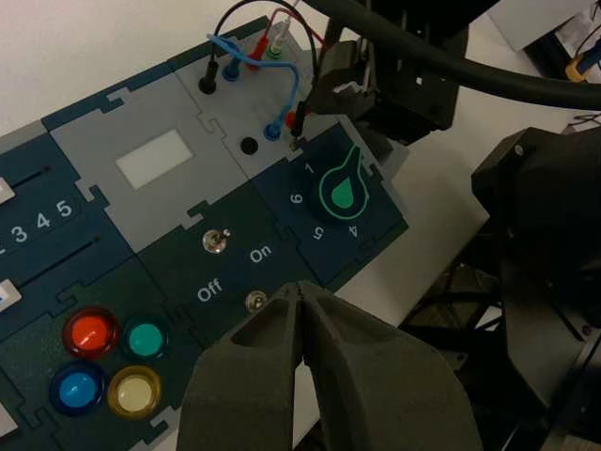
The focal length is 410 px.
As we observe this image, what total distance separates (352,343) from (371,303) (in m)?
0.336

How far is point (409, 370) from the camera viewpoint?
7.9 cm

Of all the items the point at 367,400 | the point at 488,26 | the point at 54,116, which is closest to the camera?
the point at 367,400

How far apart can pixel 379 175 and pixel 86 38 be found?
29.0 cm

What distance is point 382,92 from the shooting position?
0.184 m

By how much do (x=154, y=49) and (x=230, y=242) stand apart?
0.723 ft

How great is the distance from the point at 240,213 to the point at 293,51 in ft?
0.493

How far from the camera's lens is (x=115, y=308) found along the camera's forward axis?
0.839 feet

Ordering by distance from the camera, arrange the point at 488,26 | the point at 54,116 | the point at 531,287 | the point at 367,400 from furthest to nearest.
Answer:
1. the point at 488,26
2. the point at 531,287
3. the point at 54,116
4. the point at 367,400

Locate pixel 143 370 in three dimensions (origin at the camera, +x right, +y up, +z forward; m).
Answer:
(-0.101, -0.093, 0.253)

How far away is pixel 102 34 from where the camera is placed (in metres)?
0.362

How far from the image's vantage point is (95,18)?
14.22 inches

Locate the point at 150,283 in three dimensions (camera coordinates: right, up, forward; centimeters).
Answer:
(-10.1, -3.9, 26.7)

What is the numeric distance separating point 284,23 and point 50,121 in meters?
0.201

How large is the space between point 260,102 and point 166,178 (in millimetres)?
98

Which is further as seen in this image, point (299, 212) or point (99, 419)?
point (299, 212)

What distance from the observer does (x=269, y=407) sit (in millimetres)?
69

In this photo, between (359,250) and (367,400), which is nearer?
(367,400)

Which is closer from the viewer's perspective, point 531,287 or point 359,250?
point 359,250

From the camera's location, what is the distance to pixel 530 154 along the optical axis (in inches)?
15.69

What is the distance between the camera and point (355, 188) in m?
0.319

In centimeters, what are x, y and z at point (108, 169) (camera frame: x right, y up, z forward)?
(-13.1, 3.8, 26.9)

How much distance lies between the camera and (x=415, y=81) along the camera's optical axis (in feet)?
0.641
